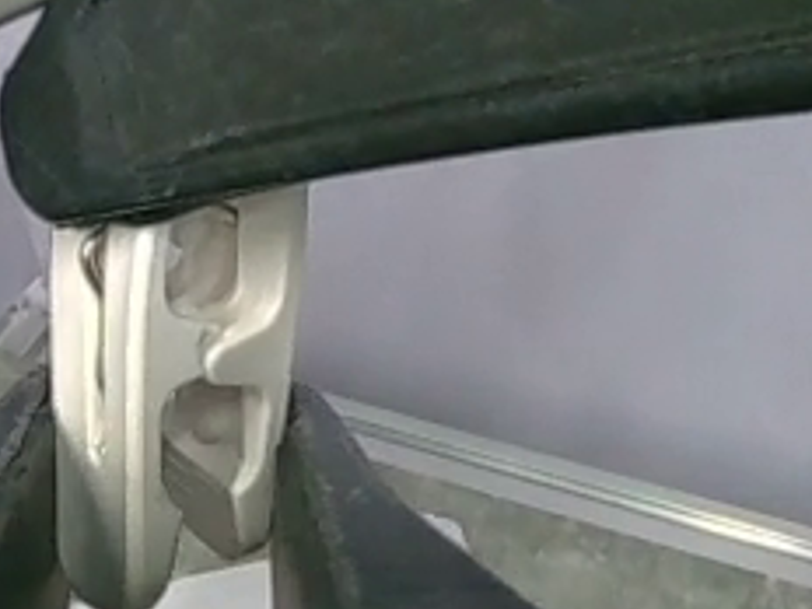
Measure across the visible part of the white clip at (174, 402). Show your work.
Physical size ≈ 2.1 cm
Edges: (54, 402), (288, 402)
Size in pixels = 288 - 54 = 234 px
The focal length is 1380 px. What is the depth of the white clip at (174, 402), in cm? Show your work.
Distance = focal length * physical size / size in pixels = 1380 * 2.1 / 234 = 12.4 cm
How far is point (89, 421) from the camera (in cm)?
12.4
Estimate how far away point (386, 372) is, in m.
0.672
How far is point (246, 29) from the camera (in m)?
0.103
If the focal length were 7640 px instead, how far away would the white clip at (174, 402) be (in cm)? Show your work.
Distance = focal length * physical size / size in pixels = 7640 * 2.1 / 234 = 68.6 cm
